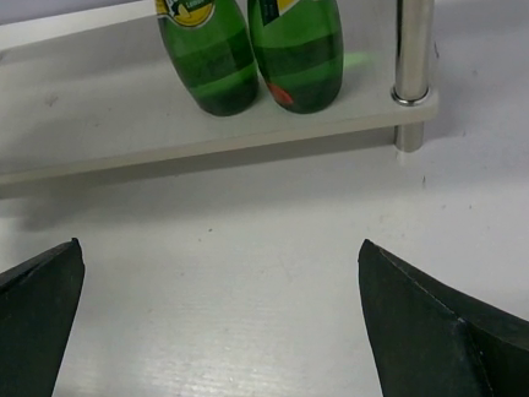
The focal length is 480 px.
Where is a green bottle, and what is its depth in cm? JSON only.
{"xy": [294, 14], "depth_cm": 32.4}
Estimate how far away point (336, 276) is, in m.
0.39
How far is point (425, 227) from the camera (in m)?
0.39
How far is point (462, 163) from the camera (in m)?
0.41
